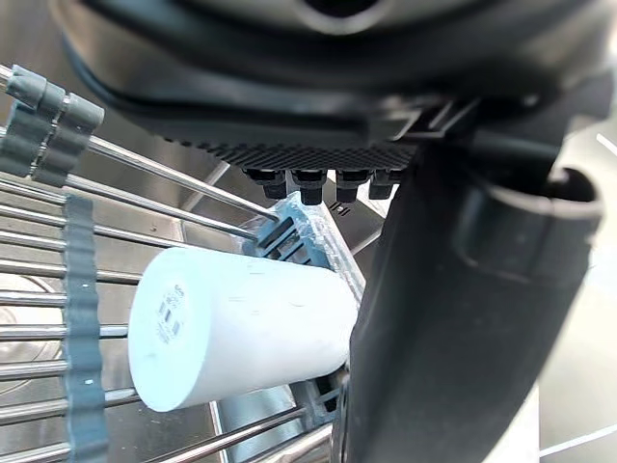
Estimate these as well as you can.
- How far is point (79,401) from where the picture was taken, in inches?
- 5.1 inches
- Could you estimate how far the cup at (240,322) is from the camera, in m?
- 0.128 meters
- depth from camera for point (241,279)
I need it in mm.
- 137 millimeters
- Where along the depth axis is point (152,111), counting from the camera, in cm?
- 4.9 centimeters
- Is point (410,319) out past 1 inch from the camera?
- yes
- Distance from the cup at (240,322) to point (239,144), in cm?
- 8.9 centimeters
